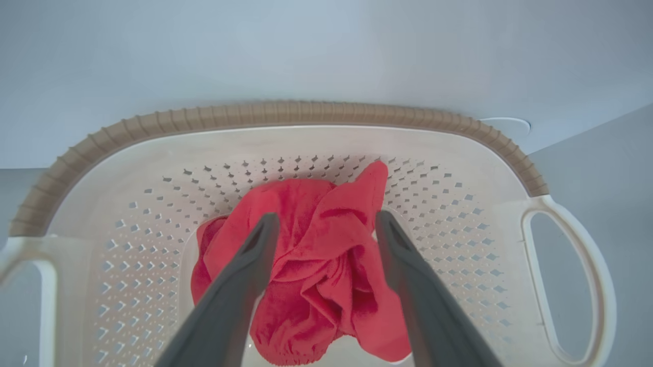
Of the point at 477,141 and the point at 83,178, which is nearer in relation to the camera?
the point at 83,178

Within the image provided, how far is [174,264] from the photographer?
0.690 feet

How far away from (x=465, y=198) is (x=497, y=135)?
6.2 cm

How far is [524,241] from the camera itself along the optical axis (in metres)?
0.181

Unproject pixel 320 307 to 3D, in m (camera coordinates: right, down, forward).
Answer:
(-0.004, 0.070, 0.156)

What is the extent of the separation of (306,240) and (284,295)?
1.64 inches

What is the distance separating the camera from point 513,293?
0.183m

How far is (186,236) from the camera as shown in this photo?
0.222 metres

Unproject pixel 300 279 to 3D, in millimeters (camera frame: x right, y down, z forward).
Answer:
(-17, 54, 161)

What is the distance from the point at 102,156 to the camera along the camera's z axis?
12.2 cm

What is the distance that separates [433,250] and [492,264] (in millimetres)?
56

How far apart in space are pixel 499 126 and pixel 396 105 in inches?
4.17

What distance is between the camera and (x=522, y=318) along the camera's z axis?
175mm

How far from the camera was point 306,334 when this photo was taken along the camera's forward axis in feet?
0.545

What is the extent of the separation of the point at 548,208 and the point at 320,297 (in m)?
0.164

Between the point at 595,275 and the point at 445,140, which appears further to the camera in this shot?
the point at 445,140

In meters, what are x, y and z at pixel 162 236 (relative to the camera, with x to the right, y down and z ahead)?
(-0.129, 0.031, 0.190)

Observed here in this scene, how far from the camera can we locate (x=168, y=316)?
0.195 meters

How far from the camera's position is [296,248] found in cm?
15.9

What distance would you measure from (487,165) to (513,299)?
10.4 centimetres
